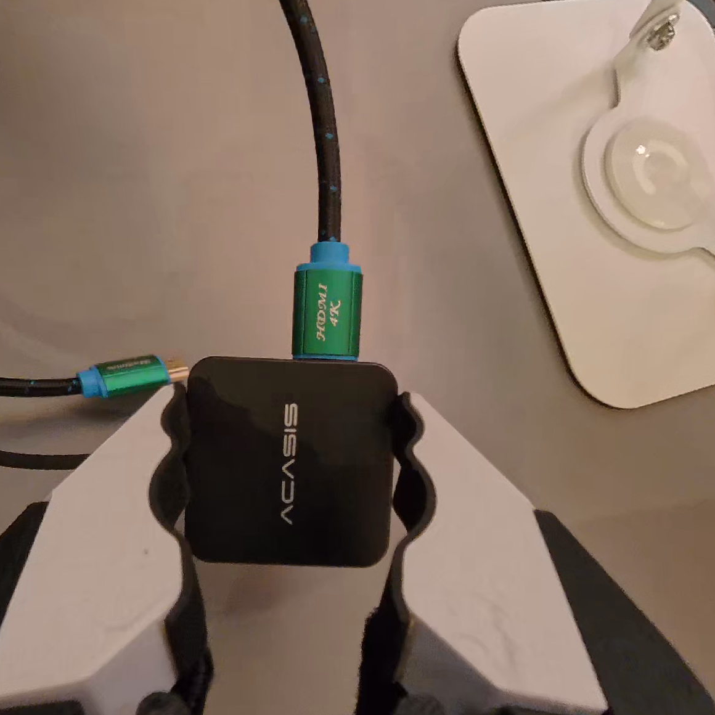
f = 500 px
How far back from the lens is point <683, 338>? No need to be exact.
11 inches or so.
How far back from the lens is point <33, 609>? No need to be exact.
2 inches or so.
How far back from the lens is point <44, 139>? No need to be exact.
9 inches or so.
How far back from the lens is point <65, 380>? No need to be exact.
7 inches or so.
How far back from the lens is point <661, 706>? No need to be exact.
2 inches or so.
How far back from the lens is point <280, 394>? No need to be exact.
5 inches or so.
